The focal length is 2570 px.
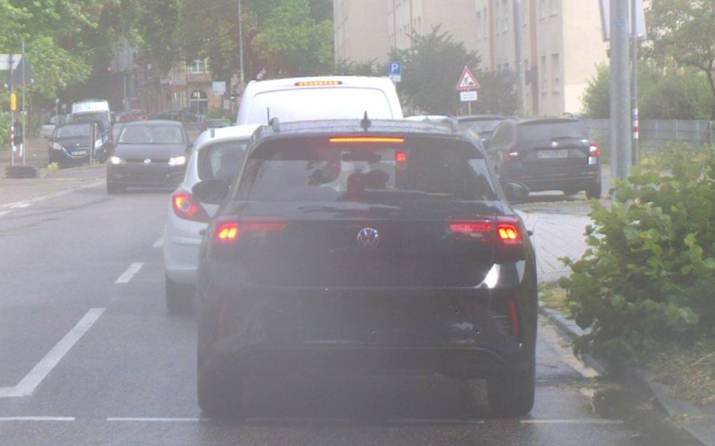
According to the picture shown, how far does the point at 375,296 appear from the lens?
501 inches

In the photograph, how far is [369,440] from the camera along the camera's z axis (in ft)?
41.8

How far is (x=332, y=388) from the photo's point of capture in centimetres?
1283

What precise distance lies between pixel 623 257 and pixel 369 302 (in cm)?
282

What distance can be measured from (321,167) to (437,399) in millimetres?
1286

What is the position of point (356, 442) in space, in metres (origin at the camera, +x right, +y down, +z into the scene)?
(-0.01, 1.08, 12.73)

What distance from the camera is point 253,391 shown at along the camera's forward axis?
12.9 metres

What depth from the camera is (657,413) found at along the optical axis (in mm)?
14759

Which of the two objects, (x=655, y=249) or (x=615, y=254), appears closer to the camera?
(x=615, y=254)

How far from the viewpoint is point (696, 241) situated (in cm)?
1526

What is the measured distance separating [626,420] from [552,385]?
1.62ft

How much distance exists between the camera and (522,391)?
12.7 metres

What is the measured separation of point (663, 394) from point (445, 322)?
1160 mm

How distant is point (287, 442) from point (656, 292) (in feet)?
10.9

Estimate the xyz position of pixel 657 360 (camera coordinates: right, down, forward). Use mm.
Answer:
(1747, 794, 15039)

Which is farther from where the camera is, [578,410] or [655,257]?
[655,257]

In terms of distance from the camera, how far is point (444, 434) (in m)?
12.8

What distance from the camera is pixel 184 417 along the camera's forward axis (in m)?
12.9

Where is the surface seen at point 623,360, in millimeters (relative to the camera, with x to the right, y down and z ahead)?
(1577, 811, 15288)

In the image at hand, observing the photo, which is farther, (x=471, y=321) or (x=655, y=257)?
(x=655, y=257)

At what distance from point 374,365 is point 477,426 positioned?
617 millimetres
